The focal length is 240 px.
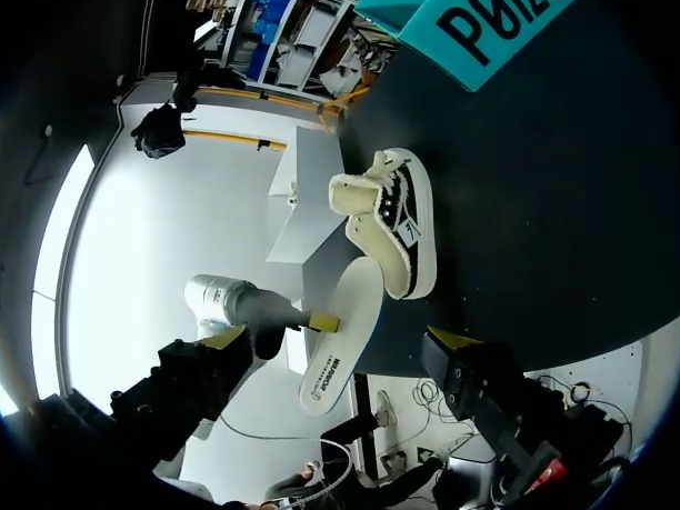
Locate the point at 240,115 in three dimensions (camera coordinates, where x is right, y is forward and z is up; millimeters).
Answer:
(-990, 1877, 1387)

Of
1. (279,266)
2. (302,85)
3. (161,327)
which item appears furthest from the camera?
(302,85)

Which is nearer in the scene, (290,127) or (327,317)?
(327,317)

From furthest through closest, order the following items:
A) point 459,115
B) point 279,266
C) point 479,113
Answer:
1. point 279,266
2. point 459,115
3. point 479,113

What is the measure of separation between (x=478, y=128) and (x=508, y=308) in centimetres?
24.5

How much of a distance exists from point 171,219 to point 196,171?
488 millimetres

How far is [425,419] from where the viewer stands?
1119mm

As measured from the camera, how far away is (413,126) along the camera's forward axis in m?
0.38

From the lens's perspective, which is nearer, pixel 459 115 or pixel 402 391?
pixel 459 115

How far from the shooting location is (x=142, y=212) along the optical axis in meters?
1.35

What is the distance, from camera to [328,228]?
639mm

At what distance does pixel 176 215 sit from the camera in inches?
58.43

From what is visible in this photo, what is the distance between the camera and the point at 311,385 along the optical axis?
0.29 meters

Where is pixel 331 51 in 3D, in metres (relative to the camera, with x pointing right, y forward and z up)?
(-0.086, 1.773, 2.134)

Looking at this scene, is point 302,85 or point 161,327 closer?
point 161,327

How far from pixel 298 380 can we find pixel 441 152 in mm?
1695

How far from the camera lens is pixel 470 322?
268 mm

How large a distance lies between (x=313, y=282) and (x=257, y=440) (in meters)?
1.41

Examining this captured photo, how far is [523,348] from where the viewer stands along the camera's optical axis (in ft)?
0.63

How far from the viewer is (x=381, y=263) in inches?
13.82

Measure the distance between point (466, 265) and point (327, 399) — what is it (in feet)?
0.85

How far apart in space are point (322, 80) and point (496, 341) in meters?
2.88

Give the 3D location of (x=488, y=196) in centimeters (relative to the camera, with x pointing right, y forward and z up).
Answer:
(19.1, 25.2, 7.5)
